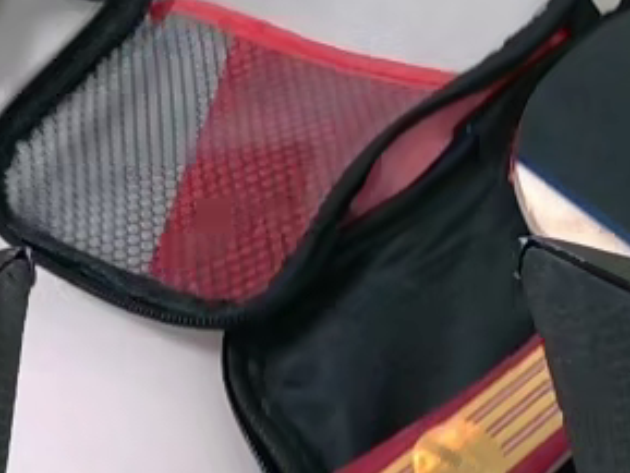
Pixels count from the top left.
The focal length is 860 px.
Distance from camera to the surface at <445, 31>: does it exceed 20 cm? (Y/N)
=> Y.
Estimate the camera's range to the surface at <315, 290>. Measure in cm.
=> That's 23.9 cm.
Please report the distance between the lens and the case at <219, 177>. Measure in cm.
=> Maybe 26.4 cm.
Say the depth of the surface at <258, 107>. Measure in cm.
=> I'd estimate 28.0 cm.
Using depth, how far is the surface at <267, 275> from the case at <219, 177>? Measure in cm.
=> Around 4.0 cm.
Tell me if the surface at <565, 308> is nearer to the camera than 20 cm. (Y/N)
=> Y.
